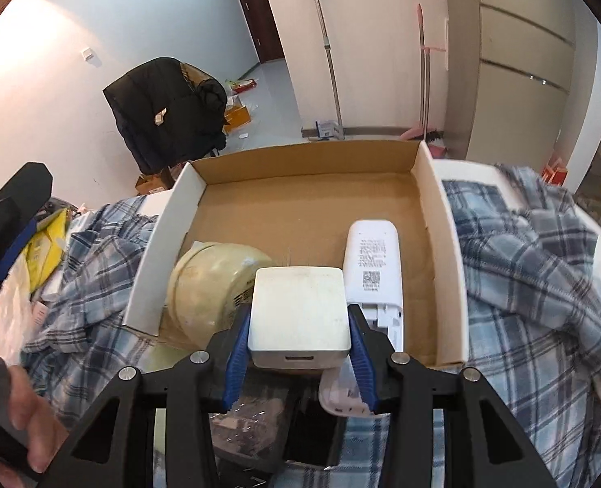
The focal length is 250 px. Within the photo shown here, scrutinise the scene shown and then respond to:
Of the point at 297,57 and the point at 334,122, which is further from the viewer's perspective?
the point at 334,122

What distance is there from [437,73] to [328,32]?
633mm

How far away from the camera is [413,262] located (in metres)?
0.18

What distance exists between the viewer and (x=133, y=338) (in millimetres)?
193

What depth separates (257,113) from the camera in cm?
204.8

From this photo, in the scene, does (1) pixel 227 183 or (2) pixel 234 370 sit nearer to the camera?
(2) pixel 234 370

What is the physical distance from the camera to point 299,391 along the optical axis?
132 mm

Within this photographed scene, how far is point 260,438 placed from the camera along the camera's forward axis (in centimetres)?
13.2

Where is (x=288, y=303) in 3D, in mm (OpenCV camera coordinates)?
(-5, 27, 112)

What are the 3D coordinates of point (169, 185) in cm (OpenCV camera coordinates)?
(-90.3, -40.6, 153.6)

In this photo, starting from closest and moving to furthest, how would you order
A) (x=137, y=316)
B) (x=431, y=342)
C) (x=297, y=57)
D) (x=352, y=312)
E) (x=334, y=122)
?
(x=352, y=312)
(x=431, y=342)
(x=137, y=316)
(x=297, y=57)
(x=334, y=122)

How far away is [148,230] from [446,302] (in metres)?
0.30

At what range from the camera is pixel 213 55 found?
2224 millimetres

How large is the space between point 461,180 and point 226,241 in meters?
0.25

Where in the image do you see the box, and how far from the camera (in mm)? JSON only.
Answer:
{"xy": [431, 202], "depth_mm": 177}

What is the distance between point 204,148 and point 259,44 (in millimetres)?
3132

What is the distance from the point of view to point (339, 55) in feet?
3.53

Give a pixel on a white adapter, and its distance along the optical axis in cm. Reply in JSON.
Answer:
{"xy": [299, 314], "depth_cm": 10.8}

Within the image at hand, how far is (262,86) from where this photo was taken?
2.52 meters
